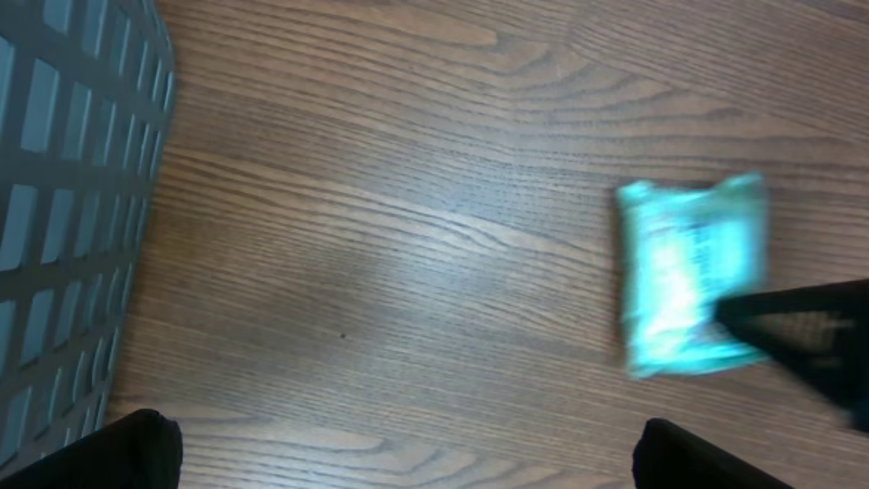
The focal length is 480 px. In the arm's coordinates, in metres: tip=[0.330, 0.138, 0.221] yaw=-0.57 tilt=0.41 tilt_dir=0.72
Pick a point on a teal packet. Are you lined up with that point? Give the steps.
Teal packet: pixel (692, 229)
Where the gripper would land: (361, 296)
Offset right in the picture ≈ 0.227 m
Offset up in the picture ≈ 0.048 m
Picture right, in the arm's axes = (cos(yaw), sin(yaw)) = (cos(-0.57), sin(-0.57)) = (0.842, -0.540)
Picture up, in the arm's axes = (-sin(yaw), cos(yaw)) = (0.540, 0.842)
Move = offset right * picture right + offset up * picture up = 0.227 * (0.842, -0.540) + 0.048 * (0.540, 0.842) = (0.217, -0.082) m
Target = tip + move = (0.330, 0.138) + (0.217, -0.082) = (0.547, 0.056) m
Length of the move = sqrt(0.217^2 + (-0.082)^2) = 0.232 m
Lined up (within 0.02 m)? 0.232 >= 0.02, so no
